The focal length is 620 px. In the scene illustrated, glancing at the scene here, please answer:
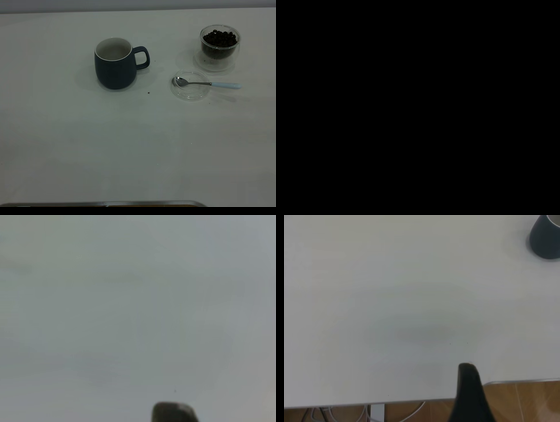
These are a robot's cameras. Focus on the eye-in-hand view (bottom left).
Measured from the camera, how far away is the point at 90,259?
54.7 centimetres

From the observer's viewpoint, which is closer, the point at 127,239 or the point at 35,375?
the point at 35,375

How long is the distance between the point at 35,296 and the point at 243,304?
0.576 feet

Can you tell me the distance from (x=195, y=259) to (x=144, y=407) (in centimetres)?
14.7

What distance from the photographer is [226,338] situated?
1.722ft

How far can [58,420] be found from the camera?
1.555 ft

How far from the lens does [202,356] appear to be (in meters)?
0.52

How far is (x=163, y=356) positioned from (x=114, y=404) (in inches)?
2.28

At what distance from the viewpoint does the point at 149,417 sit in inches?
19.07

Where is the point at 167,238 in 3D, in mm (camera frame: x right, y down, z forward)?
(27, -73, 568)

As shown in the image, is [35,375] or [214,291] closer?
[35,375]

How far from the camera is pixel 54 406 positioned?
479 mm

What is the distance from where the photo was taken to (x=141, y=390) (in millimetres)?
494

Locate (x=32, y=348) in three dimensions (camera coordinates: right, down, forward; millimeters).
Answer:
(-85, 25, 499)

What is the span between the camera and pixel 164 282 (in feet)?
1.78

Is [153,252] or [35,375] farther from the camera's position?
[153,252]

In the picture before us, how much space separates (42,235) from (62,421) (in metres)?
0.17

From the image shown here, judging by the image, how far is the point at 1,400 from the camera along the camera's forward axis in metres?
0.47

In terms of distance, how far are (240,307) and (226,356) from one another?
0.157 feet

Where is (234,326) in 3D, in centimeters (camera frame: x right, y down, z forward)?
(7.9, 0.6, 53.2)

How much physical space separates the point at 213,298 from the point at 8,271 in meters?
0.18
